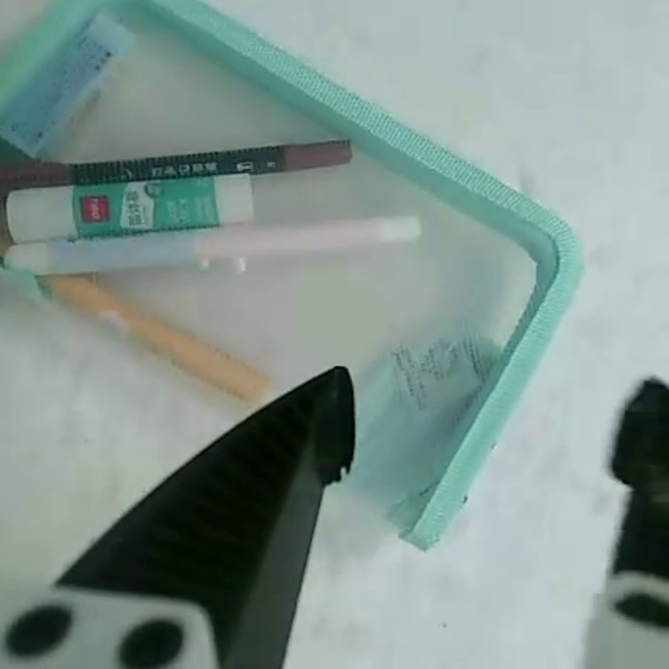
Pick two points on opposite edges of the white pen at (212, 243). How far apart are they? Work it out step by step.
True span ~ 16.3 cm
Edge pixels: (5, 262), (420, 226)
Span in the image = sqrt((420 - 5)**2 + (262 - 226)**2) = 417 px
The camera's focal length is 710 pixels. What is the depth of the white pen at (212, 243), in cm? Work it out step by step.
Distance from the camera = focal length * true span / span in the image = 710 * 16.3 / 417 = 27.8 cm
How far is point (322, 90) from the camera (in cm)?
30.1
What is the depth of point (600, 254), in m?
0.34
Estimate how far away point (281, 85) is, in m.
0.30
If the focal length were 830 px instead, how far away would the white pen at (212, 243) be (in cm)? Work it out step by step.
Distance from the camera = focal length * true span / span in the image = 830 * 16.3 / 417 = 32.4 cm
